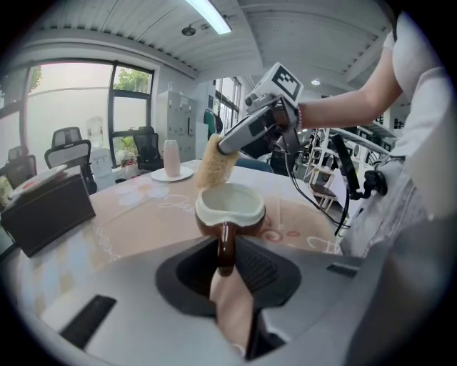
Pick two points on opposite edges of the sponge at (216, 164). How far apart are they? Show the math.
True size ~ 5.0 cm
Edges: (203, 159), (231, 170)
Size in the image = sqrt((231 - 203)**2 + (170 - 159)**2) = 30 px
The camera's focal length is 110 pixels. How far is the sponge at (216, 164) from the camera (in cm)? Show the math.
Depth = focal length * true size / size in the image = 110 * 5.0 / 30 = 18.3 cm
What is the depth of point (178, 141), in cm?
220.3
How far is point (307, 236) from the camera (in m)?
0.160
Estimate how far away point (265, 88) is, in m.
0.142
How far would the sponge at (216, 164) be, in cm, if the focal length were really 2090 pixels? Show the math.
Depth = focal length * true size / size in the image = 2090 * 5.0 / 30 = 348.3 cm
